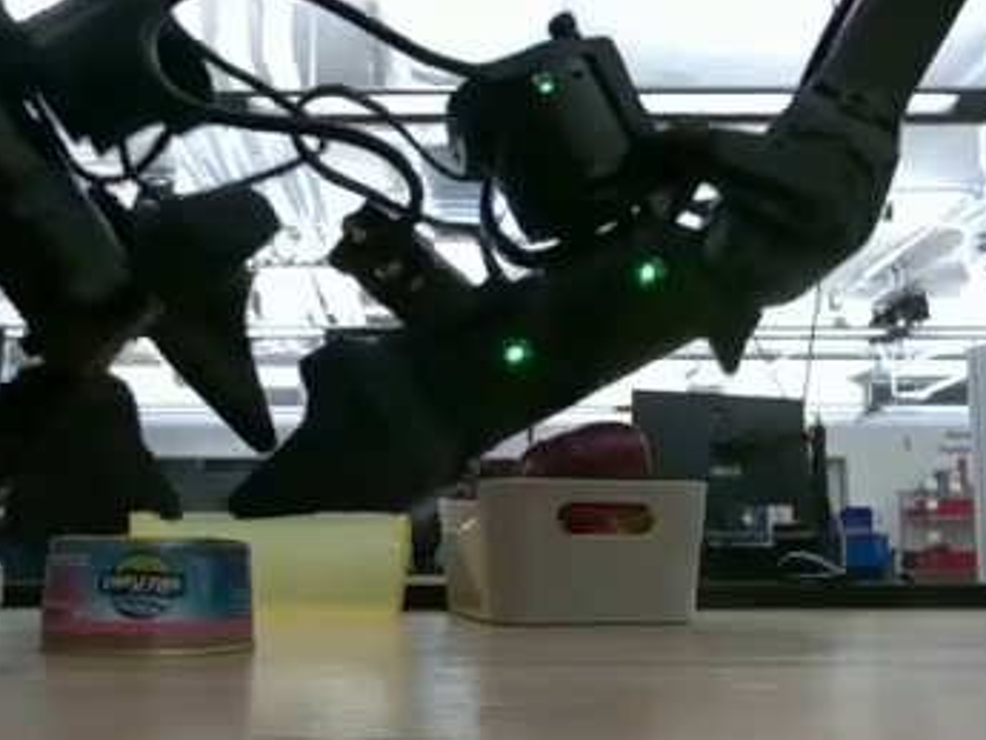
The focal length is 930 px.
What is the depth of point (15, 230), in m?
0.389
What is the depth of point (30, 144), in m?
0.400
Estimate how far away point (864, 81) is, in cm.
36.9
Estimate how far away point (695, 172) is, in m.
0.345
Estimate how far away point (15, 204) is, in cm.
38.6
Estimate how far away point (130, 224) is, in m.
0.424
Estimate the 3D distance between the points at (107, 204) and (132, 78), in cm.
5.6
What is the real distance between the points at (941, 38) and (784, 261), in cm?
11.5
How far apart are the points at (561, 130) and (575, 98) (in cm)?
1.4
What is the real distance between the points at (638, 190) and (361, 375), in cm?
13.8
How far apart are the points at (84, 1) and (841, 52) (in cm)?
32.7
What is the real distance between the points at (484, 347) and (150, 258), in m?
0.133
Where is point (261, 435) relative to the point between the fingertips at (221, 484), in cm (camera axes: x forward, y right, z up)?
-2.7, 2.3, 2.2
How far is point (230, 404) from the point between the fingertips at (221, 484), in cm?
5.4
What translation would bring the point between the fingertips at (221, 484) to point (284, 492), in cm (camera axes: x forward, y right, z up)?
-5.3, 3.7, -0.2
